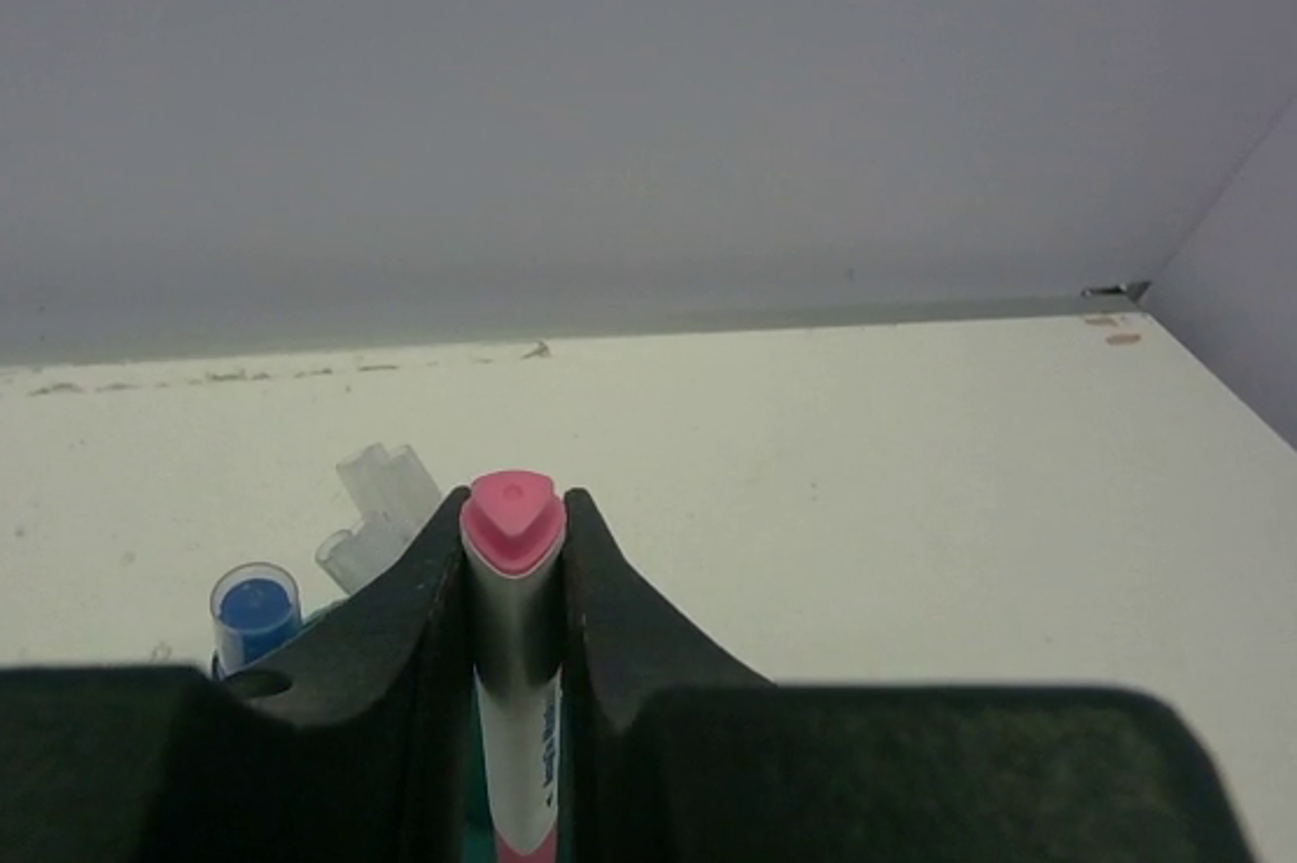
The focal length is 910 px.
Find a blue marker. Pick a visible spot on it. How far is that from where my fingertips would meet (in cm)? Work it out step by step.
Where the fingertips would meet: at (514, 558), depth ≈ 14.8 cm
Blue marker: at (257, 605), depth ≈ 18.0 cm
Ahead = object depth − fingertip depth = 18.0 − 14.8 = 3.2 cm
Right of the fingertips ≈ -5.3 cm
Down from the fingertips ≈ 1.5 cm
Straight-line distance = √(ahead² + right² + down²) = √(3.2² + (-5.3)² + 1.5²) = 6.4 cm
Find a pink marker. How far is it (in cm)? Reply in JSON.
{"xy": [512, 516], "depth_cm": 11.4}
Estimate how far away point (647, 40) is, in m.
0.432
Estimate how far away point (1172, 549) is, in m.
0.463
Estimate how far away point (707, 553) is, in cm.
40.9
